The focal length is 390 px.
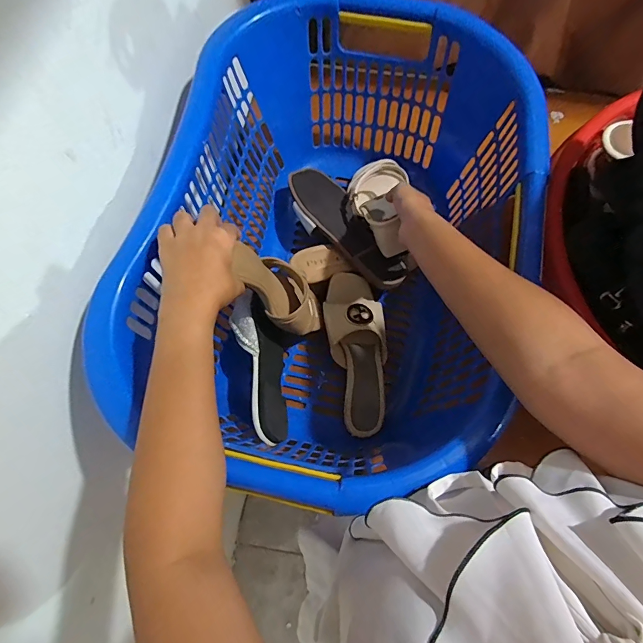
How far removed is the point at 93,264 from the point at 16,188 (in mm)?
99

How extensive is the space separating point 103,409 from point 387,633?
0.938 ft

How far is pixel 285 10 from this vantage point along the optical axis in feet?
1.72

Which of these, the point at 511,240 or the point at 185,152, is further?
the point at 185,152

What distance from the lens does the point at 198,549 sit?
0.859 feet

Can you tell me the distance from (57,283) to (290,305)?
0.26 meters

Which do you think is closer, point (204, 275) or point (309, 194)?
point (204, 275)

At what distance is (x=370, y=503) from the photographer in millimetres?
302

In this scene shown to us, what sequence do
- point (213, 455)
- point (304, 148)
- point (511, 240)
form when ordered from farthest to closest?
point (304, 148) → point (511, 240) → point (213, 455)

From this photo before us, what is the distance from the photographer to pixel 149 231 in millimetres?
412

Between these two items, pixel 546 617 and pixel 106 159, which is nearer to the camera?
pixel 546 617

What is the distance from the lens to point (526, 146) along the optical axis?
0.42 m

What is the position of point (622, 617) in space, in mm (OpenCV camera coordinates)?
(130, 127, 154)

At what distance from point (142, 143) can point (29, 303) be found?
0.761 ft

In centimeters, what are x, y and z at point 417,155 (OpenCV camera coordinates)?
(16.2, -27.7, 66.7)

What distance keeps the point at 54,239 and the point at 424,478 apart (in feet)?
1.28

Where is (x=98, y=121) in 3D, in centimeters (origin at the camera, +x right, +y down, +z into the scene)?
(-21.5, -19.3, 40.5)

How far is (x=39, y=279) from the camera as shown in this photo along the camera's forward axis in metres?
0.36

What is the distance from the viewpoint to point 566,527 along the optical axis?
7.78 inches

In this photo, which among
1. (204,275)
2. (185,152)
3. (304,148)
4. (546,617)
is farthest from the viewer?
(304,148)

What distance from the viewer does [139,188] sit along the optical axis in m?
0.48

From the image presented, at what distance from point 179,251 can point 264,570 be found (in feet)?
3.94

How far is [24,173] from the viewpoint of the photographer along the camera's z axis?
1.113 feet
